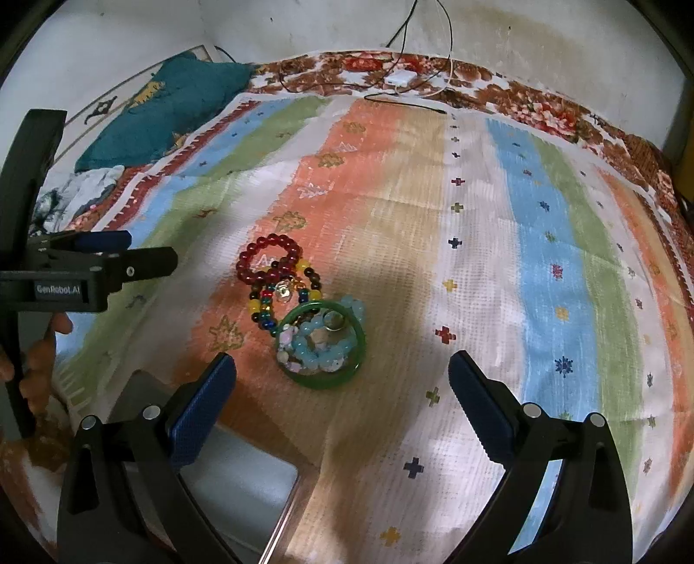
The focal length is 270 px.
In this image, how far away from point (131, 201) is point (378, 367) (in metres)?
0.541

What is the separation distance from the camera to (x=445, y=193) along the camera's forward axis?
1.062 ft

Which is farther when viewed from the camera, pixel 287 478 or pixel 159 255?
pixel 159 255

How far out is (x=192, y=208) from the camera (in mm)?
345

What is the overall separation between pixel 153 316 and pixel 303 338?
179 mm

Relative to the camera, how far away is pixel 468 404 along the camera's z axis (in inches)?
3.38

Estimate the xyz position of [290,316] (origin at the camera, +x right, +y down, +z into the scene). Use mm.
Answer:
(-46, 27, 217)

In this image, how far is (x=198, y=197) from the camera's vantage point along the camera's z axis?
35.4 centimetres

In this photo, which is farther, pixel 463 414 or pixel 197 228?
pixel 197 228

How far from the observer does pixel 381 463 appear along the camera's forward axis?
0.155 m

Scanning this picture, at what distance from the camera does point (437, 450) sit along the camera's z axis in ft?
0.521

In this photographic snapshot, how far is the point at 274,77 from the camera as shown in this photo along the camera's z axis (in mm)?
684

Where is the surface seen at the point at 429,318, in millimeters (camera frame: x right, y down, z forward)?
(75, 31, 229)

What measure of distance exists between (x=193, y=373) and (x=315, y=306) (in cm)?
13.3

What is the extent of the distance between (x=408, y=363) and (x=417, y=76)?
2.777 feet

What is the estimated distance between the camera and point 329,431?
0.182 m

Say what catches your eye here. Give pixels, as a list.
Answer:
- dark red bead bracelet (269,256)
- small metal ring (334,321)
- green bangle (321,378)
- multicolored bead bracelet (260,310)

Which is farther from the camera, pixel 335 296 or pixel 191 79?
pixel 191 79
